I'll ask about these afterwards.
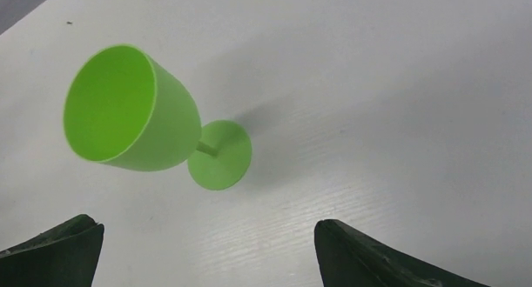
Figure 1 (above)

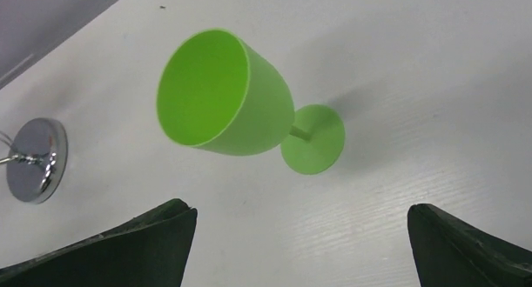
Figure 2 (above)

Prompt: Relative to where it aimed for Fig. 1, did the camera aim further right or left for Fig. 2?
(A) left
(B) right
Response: A

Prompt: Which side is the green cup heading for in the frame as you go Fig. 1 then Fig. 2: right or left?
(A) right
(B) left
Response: A

